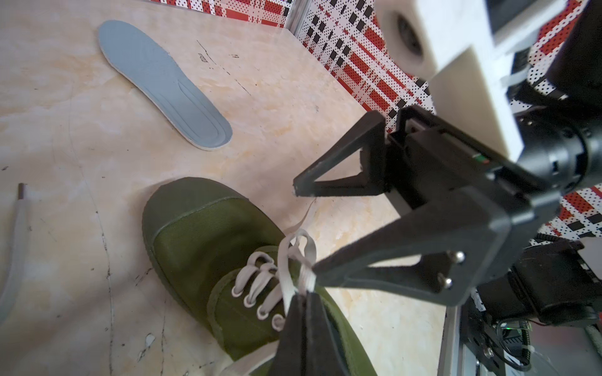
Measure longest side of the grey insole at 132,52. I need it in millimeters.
Approximately 230 mm.
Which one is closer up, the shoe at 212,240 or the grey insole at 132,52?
The shoe.
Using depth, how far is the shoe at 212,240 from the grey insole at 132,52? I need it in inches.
Approximately 11.3 in.
